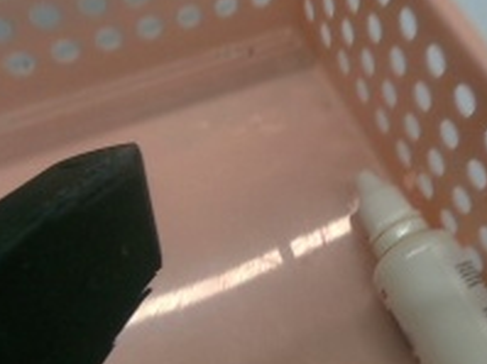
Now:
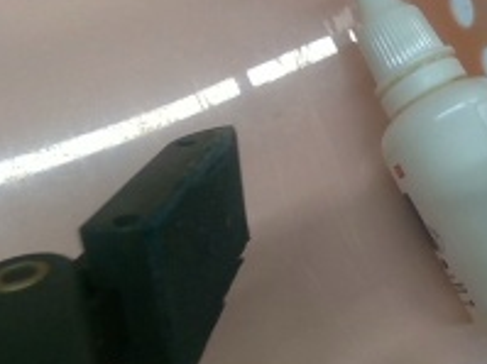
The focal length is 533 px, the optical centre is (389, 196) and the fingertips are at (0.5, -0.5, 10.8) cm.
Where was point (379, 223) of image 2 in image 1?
[374, 336]
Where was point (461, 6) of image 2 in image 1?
[424, 185]
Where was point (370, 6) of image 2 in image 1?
[366, 186]
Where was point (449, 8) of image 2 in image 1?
[418, 187]
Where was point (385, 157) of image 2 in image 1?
[376, 286]
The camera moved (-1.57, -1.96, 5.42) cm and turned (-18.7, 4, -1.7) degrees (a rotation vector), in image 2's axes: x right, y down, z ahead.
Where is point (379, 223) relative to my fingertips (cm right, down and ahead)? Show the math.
In image 1: (374, 336)
Lens distortion: small
With the camera's turn undone = (374, 336) rotated by (18.7, -4, 1.7) degrees = (336, 158)
Disparity in y = 158 - 223 = -65 px
Pixels from centre = 158 - 196 = -38 px
Depth = (focal length * move down - pixels from centre * move ahead) / disparity = (533 * (-1.96) - (-38) * 5.42) / (-65) = (-1044.68 - (-205.96)) / (-65) = -838.72 / (-65) = 12.9 cm
Right of the camera = (x - centre x) * depth / focal length = (379 - 389) * 12.9 / 533 = -0.2 cm
Down from the camera = (y - centre y) * depth / focal length = (223 - 196) * 12.9 / 533 = 0.7 cm
Offset = (right, down, depth) - fingertips = (-0.2, 0.7, 12.9) - (0.5, -0.5, 10.8) = (-0.7, 1.2, 2.1) cm
Would closing now pinch that exact spot? no
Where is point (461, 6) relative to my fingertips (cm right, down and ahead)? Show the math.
In image 1: (424, 185)
Lens distortion: small
With the camera's turn undone = (424, 185) rotated by (18.7, -4, 1.7) degrees = (390, 4)
Disparity in x = 390 - 461 = -71 px
Pixels from centre = 390 - 389 = 1 px
Depth = (focal length * move right - pixels from centre * move ahead) / disparity = (533 * (-1.57) - 1 * 5.42) / (-71) = (-836.81 - 5.42) / (-71) = -842.23 / (-71) = 11.9 cm
Right of the camera = (x - centre x) * depth / focal length = (461 - 389) * 11.9 / 533 = 1.6 cm
Down from the camera = (y - centre y) * depth / focal length = (6 - 196) * 11.9 / 533 = -4.2 cm
Offset = (right, down, depth) - fingertips = (1.6, -4.2, 11.9) - (0.5, -0.5, 10.8) = (1.1, -3.7, 1.1) cm
Would closing now pinch that exact spot? no
